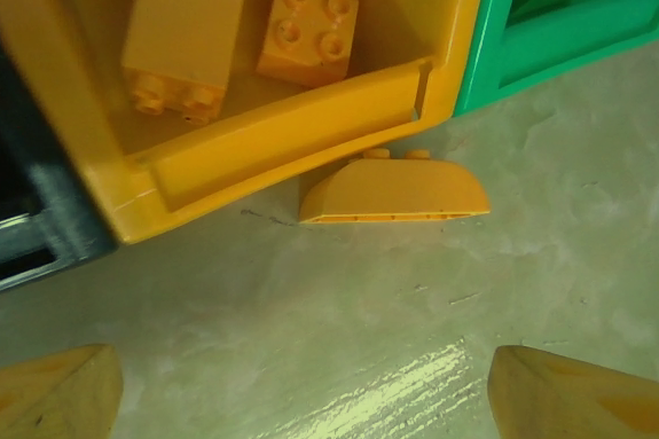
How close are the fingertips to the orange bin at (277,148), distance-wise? Approx. 2.4 in
